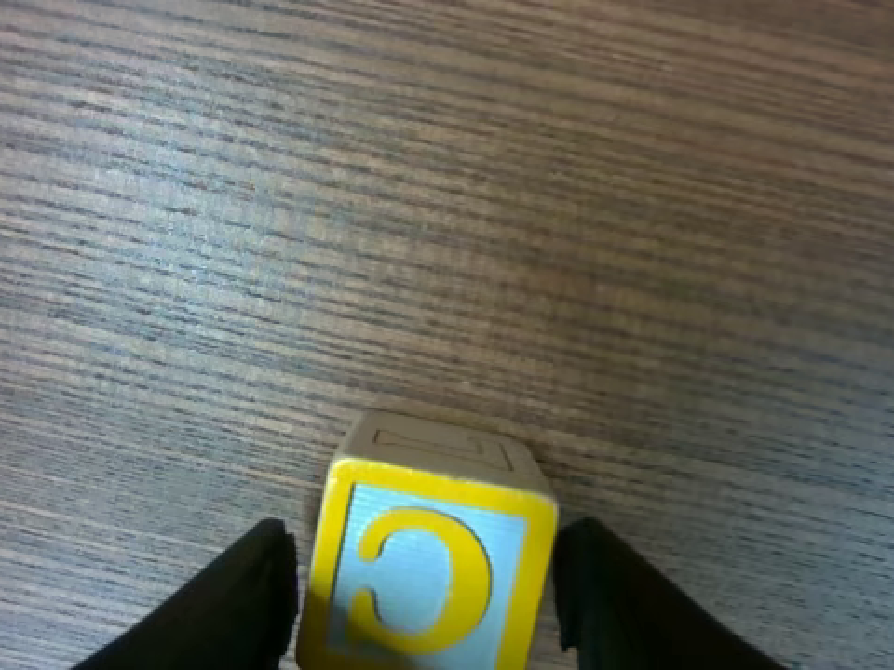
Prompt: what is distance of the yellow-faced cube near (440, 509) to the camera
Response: 3.3 inches

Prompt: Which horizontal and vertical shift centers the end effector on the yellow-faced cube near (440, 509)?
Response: right by 0.1 inches; up by 0.5 inches

